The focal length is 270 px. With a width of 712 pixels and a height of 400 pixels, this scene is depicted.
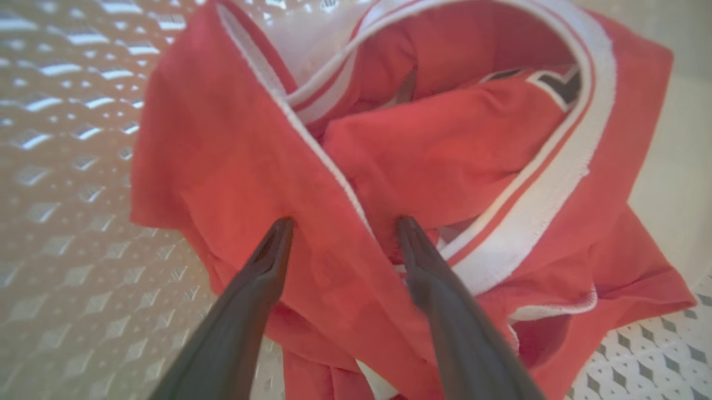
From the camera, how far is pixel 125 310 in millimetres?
122

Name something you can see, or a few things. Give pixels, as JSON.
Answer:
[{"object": "clothing", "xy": [233, 167]}]

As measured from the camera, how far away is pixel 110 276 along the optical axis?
11.7 cm

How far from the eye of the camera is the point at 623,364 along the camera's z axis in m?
0.132

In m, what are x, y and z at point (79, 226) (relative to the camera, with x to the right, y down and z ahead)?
(-0.109, 0.014, 0.104)

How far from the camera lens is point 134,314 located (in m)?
0.125

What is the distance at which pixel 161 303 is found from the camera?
5.42 inches

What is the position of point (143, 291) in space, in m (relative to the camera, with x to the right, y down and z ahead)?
(-0.103, 0.049, 0.131)

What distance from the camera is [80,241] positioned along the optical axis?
0.106 meters

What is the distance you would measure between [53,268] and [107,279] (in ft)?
0.072

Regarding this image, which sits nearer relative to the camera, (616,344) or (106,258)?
(106,258)

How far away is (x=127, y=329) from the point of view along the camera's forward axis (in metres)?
0.121

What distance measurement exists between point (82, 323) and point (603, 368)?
0.814 ft

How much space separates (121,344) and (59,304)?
0.033m

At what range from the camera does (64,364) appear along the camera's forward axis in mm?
97

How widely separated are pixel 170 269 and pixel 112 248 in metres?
0.032

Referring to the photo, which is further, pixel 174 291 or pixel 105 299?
pixel 174 291
